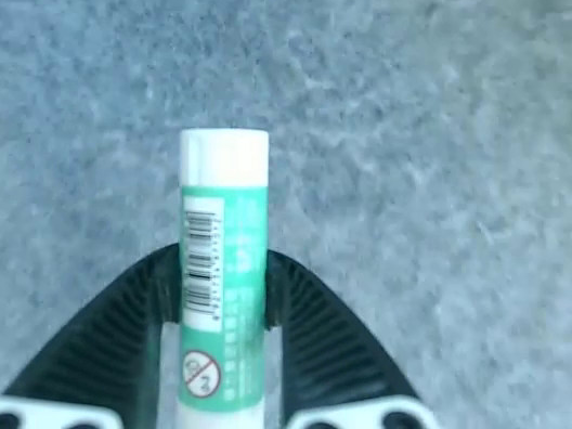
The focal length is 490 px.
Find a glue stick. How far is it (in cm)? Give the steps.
Position in the image: (222, 233)
Edges: (182, 278), (264, 279)
Size in pixels = √((264 - 182)² + (279 - 278)²) = 82 px
Real size ≈ 2.0 cm
Depth = focal length × real size / size in pixels = 490 × 2.0 / 82 = 12.0 cm
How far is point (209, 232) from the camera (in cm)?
11.3
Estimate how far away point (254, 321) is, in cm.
11.5
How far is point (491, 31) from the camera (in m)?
0.158
